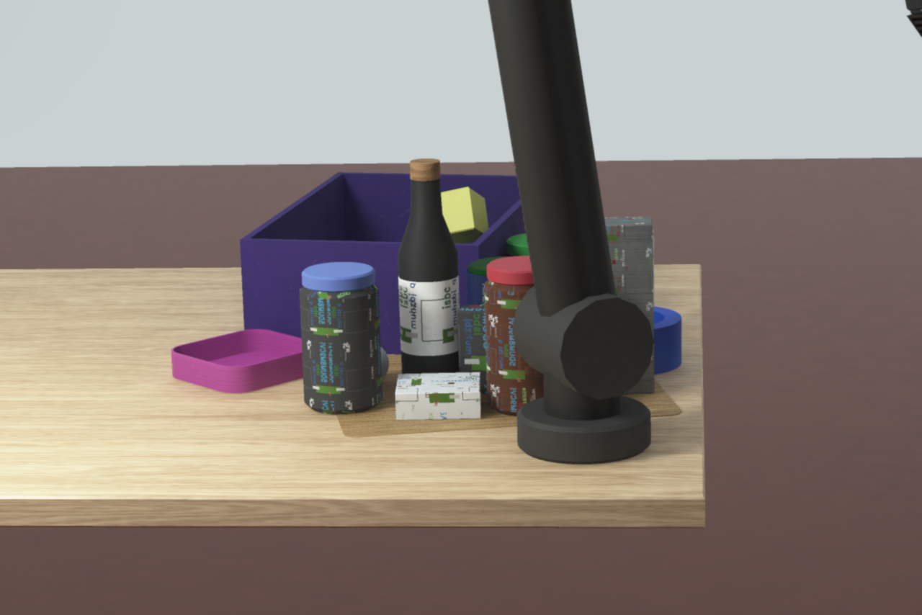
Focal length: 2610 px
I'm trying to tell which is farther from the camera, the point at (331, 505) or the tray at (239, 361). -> The tray at (239, 361).
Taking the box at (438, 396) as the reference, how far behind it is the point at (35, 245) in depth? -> 3.88 m.
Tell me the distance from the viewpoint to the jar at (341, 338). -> 2.52 m.
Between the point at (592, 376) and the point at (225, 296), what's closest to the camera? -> The point at (592, 376).
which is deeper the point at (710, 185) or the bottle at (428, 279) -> The point at (710, 185).
